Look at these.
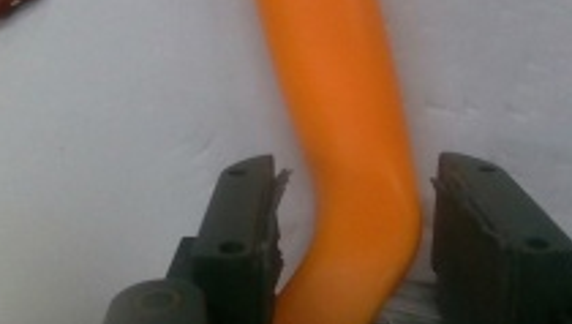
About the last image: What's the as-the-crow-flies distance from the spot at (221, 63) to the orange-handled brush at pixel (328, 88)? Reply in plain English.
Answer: The distance is about 44mm.
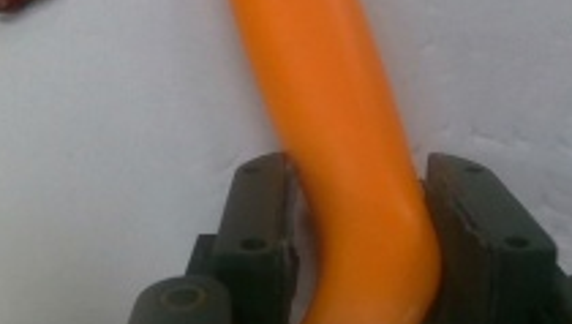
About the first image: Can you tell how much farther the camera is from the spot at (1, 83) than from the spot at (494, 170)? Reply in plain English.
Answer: My estimate is 54mm.
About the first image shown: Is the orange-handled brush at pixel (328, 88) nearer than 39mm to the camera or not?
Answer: No
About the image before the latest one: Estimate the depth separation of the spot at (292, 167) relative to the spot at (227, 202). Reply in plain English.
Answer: Estimated 44mm.
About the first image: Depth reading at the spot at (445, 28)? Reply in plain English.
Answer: Somewhere near 131mm.
